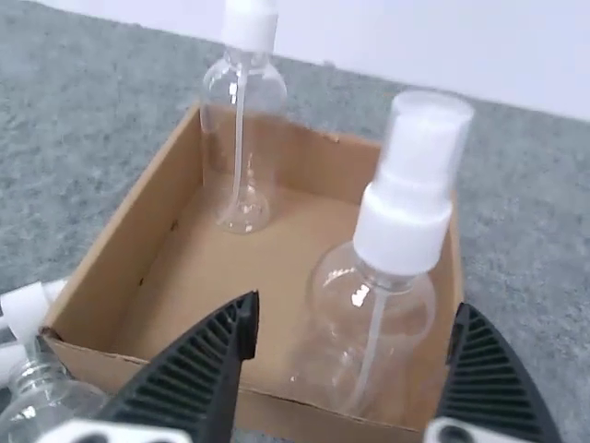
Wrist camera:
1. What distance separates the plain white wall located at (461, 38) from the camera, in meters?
0.447 m
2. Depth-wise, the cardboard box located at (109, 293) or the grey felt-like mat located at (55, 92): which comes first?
the cardboard box
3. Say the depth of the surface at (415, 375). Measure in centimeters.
22.7 cm
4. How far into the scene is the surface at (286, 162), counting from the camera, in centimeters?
31.3 cm
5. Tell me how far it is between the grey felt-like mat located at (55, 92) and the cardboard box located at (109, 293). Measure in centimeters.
23.2 cm
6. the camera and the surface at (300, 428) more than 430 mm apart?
no
